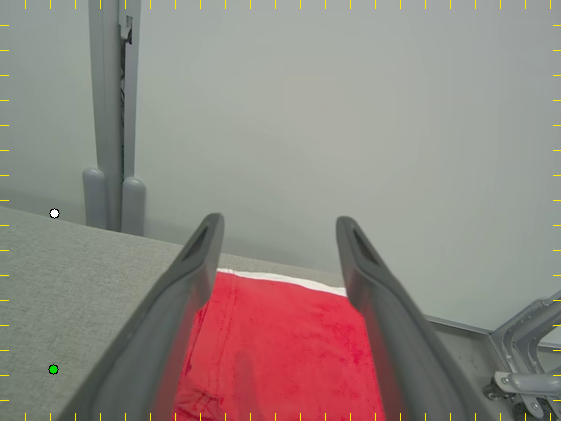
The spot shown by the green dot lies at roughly 17 centimeters from the camera.
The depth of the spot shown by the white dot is 54 centimeters.
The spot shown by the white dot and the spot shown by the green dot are 49 centimeters apart.
